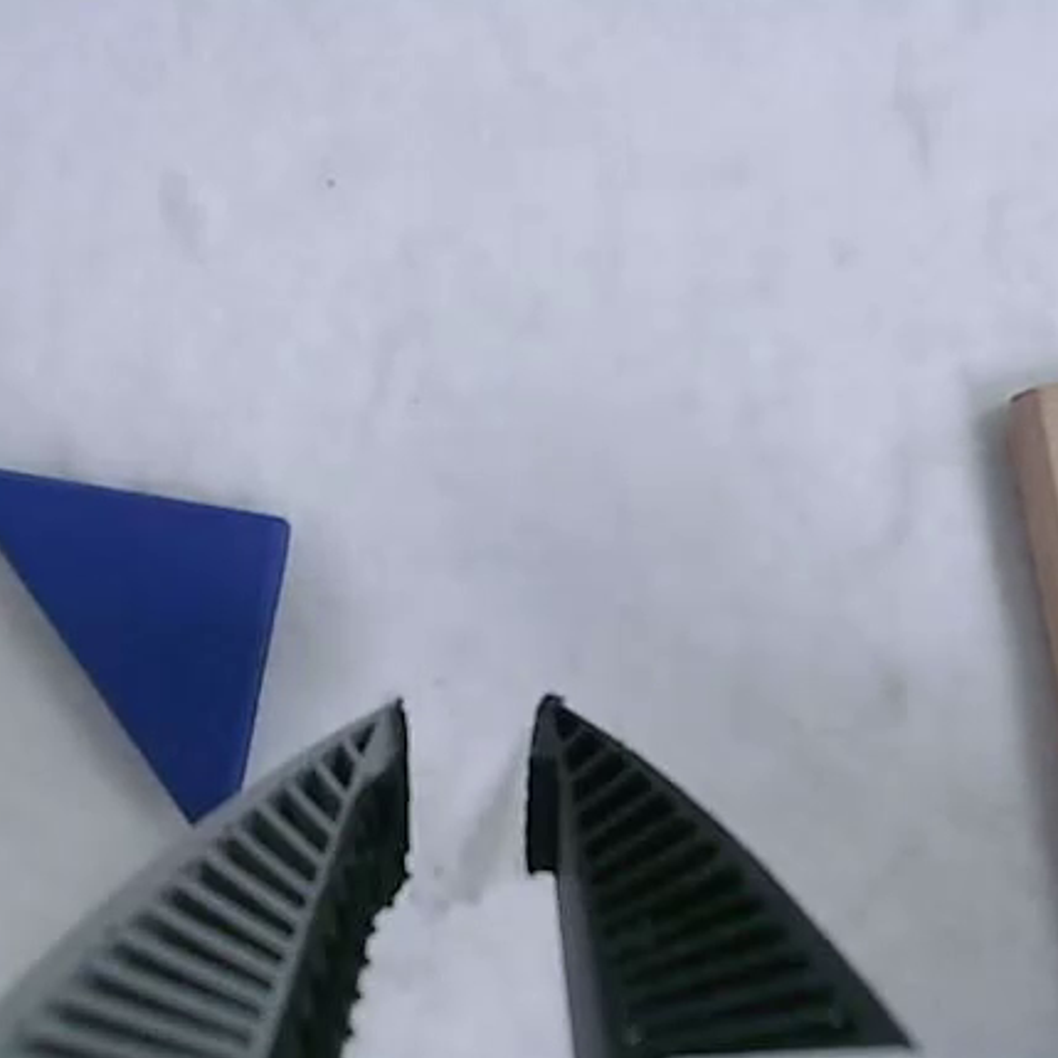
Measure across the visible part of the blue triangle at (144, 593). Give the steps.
Physical span ≈ 3.1 cm
Opposite edges: (68, 646), (261, 513)
Apparent span = sqrt((261 - 68)^2 + (646 - 513)^2) = 234 px
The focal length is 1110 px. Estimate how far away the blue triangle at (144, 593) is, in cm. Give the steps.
Depth = focal length * physical span / apparent span = 1110 * 3.1 / 234 = 14.7 cm
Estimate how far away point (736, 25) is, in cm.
16.4
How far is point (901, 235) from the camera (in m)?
0.16
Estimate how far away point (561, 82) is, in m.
0.16
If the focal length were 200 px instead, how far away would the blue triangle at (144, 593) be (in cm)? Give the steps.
Depth = focal length * physical span / apparent span = 200 * 3.1 / 234 = 2.6 cm
